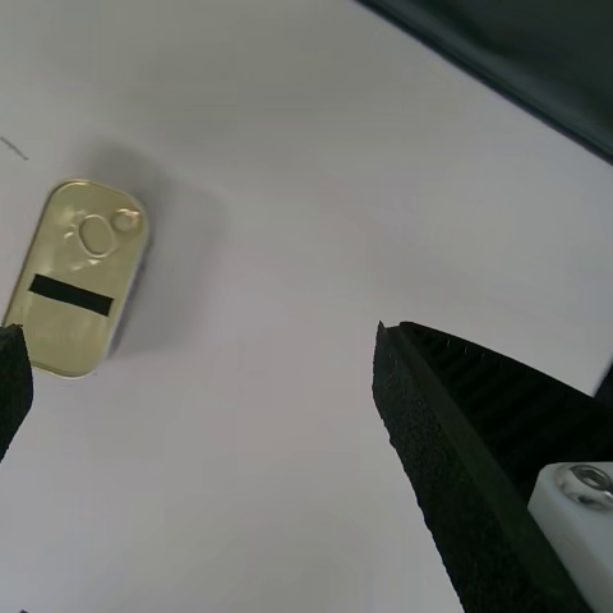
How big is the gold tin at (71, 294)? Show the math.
True span ≈ 10.1 cm
Endpoints: (45, 369), (110, 187)
Apparent span = sqrt((110 - 45)^2 + (369 - 187)^2) = 193 px
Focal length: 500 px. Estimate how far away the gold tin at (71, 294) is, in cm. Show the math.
Distance from the camera = focal length * true span / apparent span = 500 * 10.1 / 193 = 26.2 cm
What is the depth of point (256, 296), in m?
0.32
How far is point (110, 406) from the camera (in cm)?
31.0
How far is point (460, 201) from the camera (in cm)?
32.7
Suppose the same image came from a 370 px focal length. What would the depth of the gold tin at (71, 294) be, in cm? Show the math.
Distance from the camera = focal length * true span / apparent span = 370 * 10.1 / 193 = 19.4 cm
